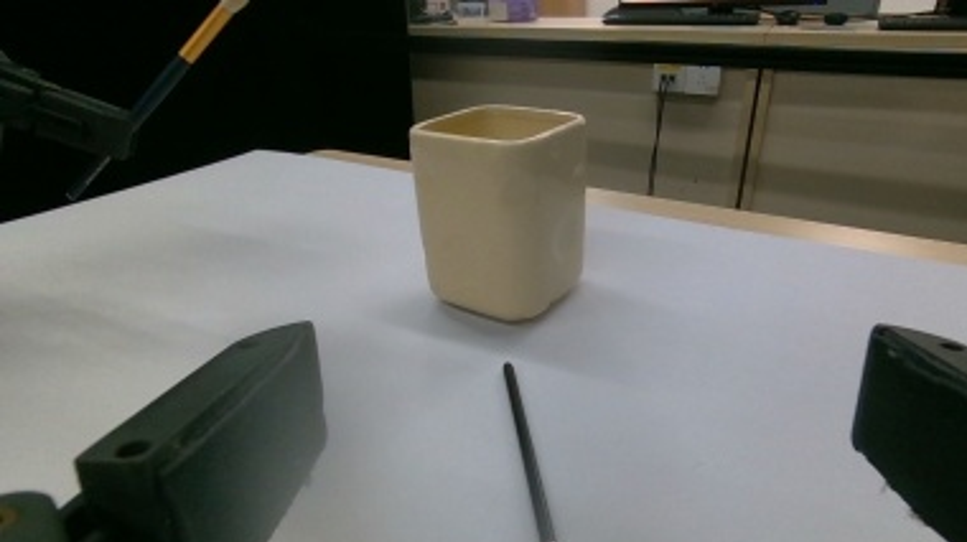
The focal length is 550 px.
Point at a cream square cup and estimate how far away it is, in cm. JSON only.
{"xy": [500, 161], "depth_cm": 27.7}
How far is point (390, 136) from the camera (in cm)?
145.4
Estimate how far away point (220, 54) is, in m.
1.039
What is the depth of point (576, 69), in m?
1.541
